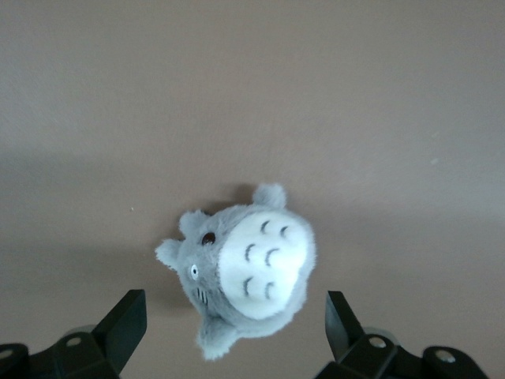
Let's figure out how wide the white belly is. [m] A rough figure will do.
0.05 m
What's the range from the camera to the white belly in m? A rough figure will do.
0.17 m
